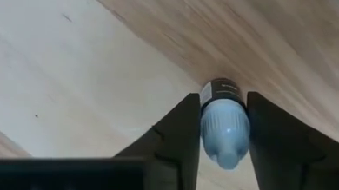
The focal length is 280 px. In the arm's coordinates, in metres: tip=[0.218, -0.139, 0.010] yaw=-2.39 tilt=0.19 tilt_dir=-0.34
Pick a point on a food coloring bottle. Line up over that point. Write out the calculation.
Food coloring bottle: pixel (223, 127)
Spot straight below the gripper: (226, 107)
Offset right in the picture ≈ 0.000 m
Offset up in the picture ≈ 0.001 m
Picture right, in the arm's axes = (cos(yaw), sin(yaw)) = (cos(-2.39), sin(-2.39)) = (-0.731, -0.683)
Picture up, in the arm's axes = (-sin(yaw), cos(yaw)) = (0.683, -0.731)
Move = offset right * picture right + offset up * picture up = 0.000 * (-0.731, -0.683) + 0.001 * (0.683, -0.731) = (0.001, -0.001) m
Goal = tip + move = (0.218, -0.139) + (0.001, -0.001) = (0.219, -0.140) m
Length of the move = sqrt(0.001^2 + (-0.001)^2) = 0.001 m
Lined up before moving (within 0.02 m)? 0.001 < 0.02, so yes
